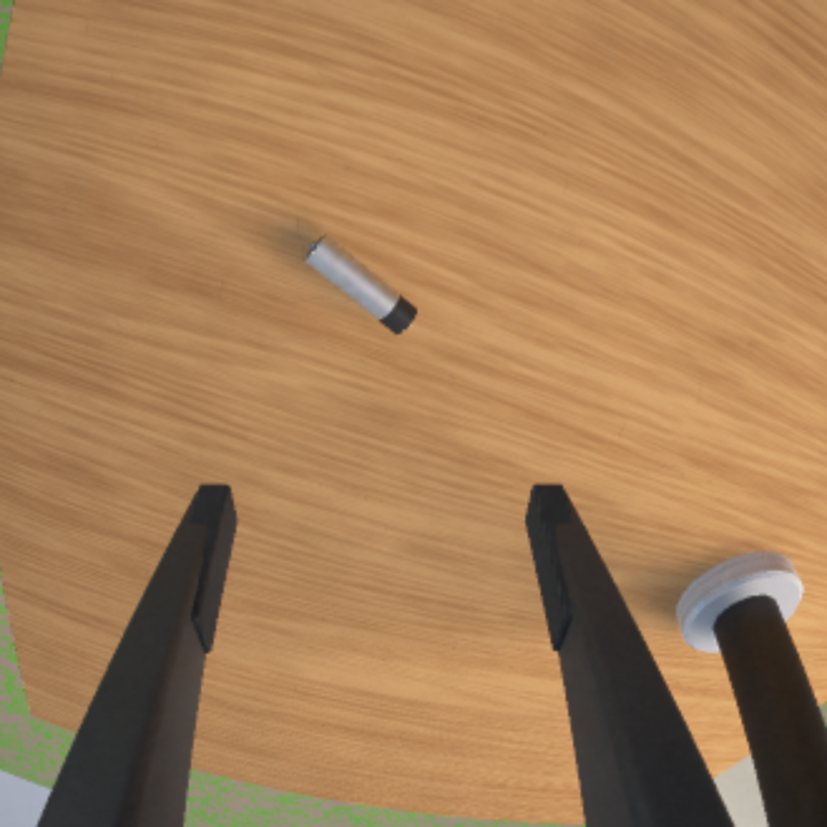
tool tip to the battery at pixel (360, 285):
0.13m
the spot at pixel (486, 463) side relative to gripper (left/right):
Right
